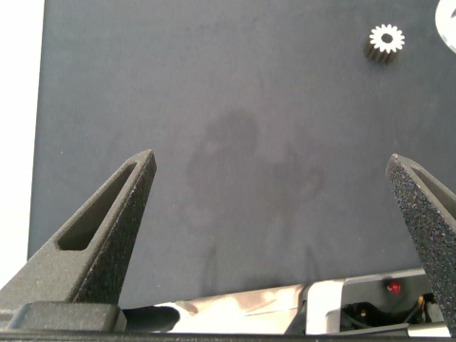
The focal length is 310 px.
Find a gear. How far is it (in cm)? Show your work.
Position in the image: (386, 41)
Opposite edges: (377, 61), (392, 27)
Size in the image = √((392 - 377)² + (61 - 27)²) = 37 px
True size ≈ 4.5 cm
Distance from the camera = focal length · true size / size in the image = 310 · 4.5 / 37 = 37.7 cm
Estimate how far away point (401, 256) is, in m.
0.34
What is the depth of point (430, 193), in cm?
9.9
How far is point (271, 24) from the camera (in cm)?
42.5
